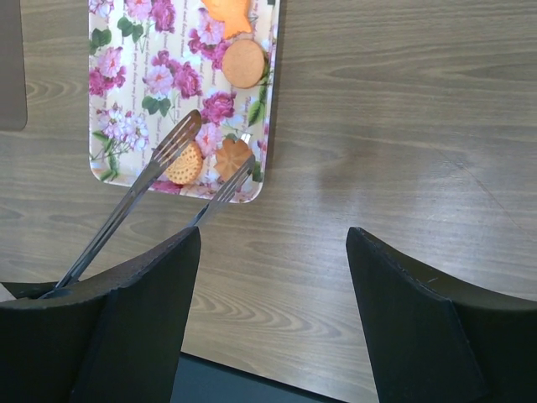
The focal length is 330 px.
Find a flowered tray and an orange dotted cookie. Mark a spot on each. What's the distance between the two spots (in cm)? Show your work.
Flowered tray: at (157, 50), depth ≈ 33.7 cm
Orange dotted cookie: at (233, 153), depth ≈ 31.3 cm
Offset across the image ≈ 13.7 cm
Depth offset = 33.7 - 31.3 = 2.4 cm
Straight-line distance = sqrt(offset across the image^2 + depth offset^2) = sqrt(13.7^2 + 2.4^2) = 13.9 cm
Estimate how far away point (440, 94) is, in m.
0.26
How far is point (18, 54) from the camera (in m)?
0.40
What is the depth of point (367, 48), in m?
0.27
